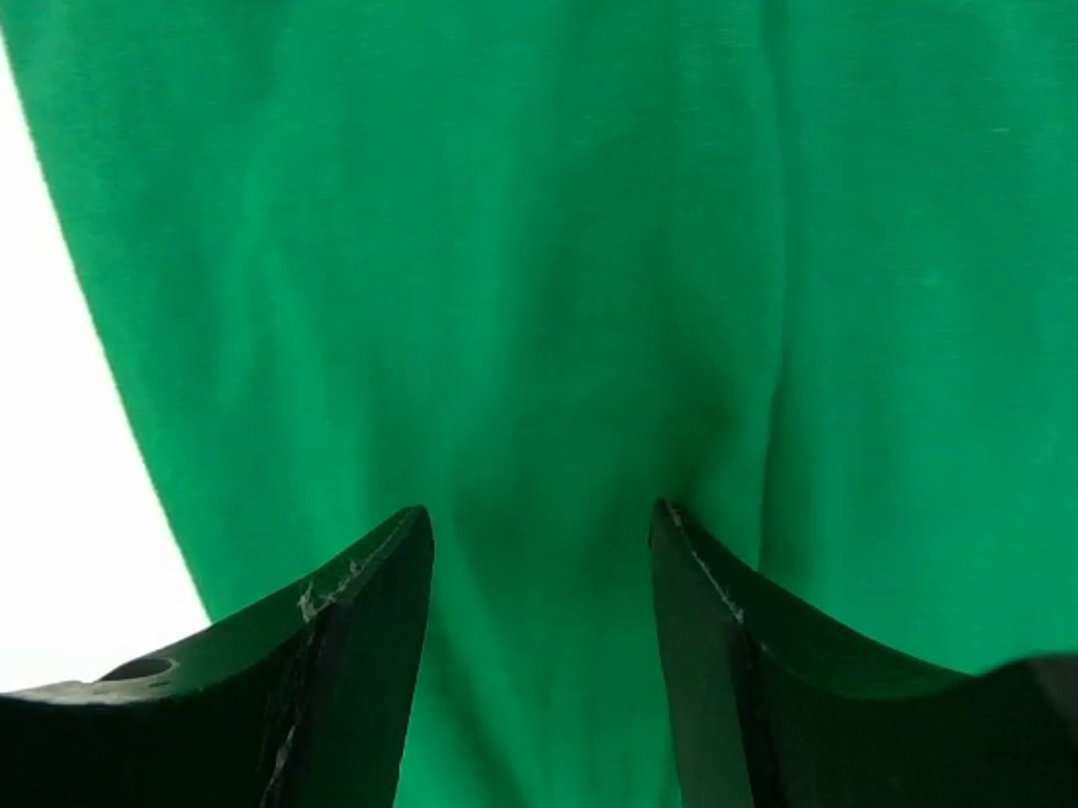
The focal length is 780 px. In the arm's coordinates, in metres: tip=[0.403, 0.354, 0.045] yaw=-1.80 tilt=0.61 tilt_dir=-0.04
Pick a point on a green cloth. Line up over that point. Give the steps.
Green cloth: pixel (791, 239)
Going straight down, the gripper lands at: (546, 505)
Gap right in the picture ≈ 0.044 m
Gap up in the picture ≈ 0.052 m
Picture right, in the arm's axes = (cos(yaw), sin(yaw)) = (cos(-1.80), sin(-1.80)) = (-0.227, -0.974)
Picture up, in the arm's axes = (-sin(yaw), cos(yaw)) = (0.974, -0.227)
Move = gap right × picture right + gap up × picture up = 0.044 × (-0.227, -0.974) + 0.052 × (0.974, -0.227) = (0.041, -0.055) m
New position = tip + move = (0.403, 0.354) + (0.041, -0.055) = (0.444, 0.299) m
Distance to move = √(0.041² + (-0.055)²) = 0.069 m
Lined up before moving (within 0.02 m)? 0.069 ≥ 0.02, so no
